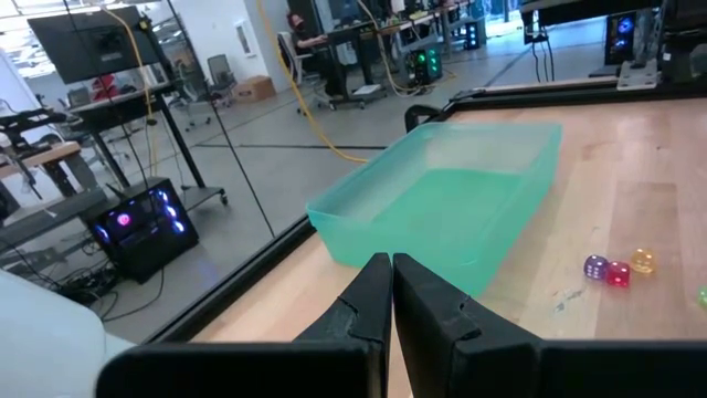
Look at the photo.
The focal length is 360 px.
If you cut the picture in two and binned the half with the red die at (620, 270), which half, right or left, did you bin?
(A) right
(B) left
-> A
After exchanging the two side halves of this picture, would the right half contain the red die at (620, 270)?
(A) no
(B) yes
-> A
